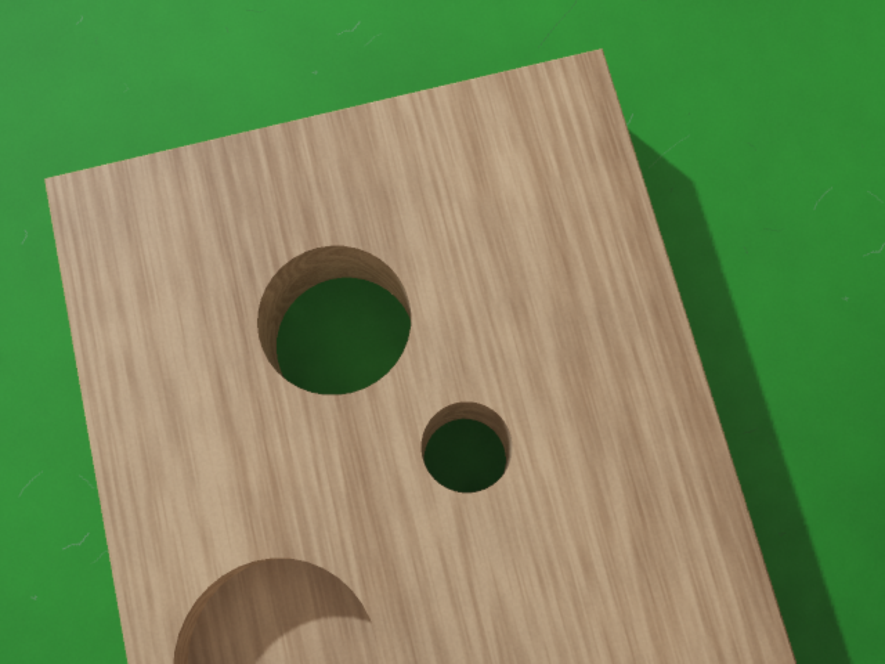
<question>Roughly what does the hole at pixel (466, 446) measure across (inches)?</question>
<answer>1</answer>
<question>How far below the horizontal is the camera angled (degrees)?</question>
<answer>77</answer>
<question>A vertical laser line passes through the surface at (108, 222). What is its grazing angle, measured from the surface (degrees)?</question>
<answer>90</answer>
